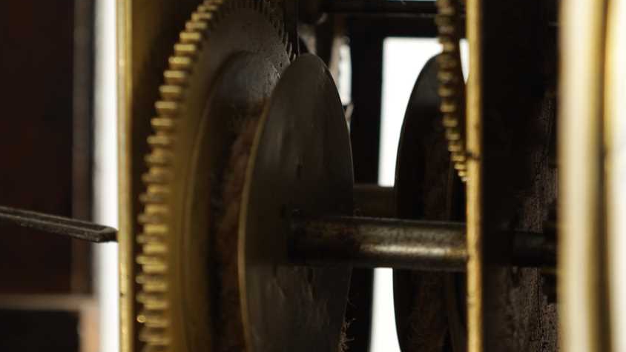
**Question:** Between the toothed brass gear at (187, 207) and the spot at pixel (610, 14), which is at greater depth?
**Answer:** the toothed brass gear at (187, 207)

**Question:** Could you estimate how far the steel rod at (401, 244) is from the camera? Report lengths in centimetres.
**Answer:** 29.7 cm

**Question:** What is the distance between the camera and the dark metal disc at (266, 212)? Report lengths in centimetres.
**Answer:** 29.1 cm

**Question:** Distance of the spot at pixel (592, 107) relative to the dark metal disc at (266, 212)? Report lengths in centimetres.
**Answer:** 7.8 cm

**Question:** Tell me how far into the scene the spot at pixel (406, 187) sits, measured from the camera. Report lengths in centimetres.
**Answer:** 34.5 cm

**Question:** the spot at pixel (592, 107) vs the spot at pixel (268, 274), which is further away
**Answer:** the spot at pixel (268, 274)

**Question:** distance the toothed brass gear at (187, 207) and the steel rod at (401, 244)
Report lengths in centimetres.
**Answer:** 3.2 cm

